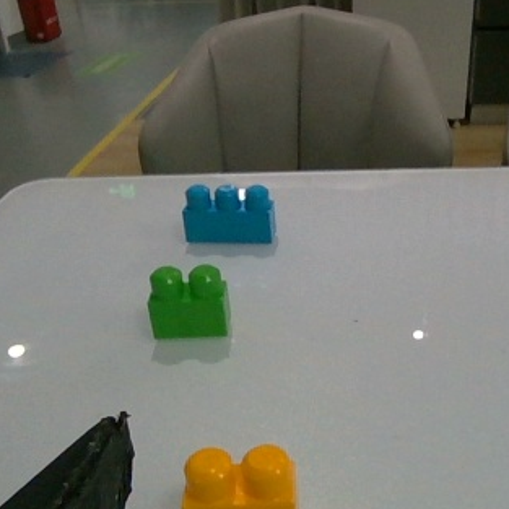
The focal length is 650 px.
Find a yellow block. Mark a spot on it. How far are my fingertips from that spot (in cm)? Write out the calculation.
Where the fingertips would meet: pixel (375, 406), depth ≈ 10.2 cm
Yellow block: pixel (241, 496), depth ≈ 35.6 cm
Forward = object depth - fingertip depth = 35.6 - 10.2 = 25.4 cm
Right of the fingertips ≈ -5.1 cm
Down from the fingertips ≈ 10.3 cm
Straight-line distance = √(forward² + right² + down²) = √(25.4² + (-5.1)² + 10.3²) = 27.9 cm
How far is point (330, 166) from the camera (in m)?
1.031
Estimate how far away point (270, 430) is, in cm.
46.1
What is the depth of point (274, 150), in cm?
101.6
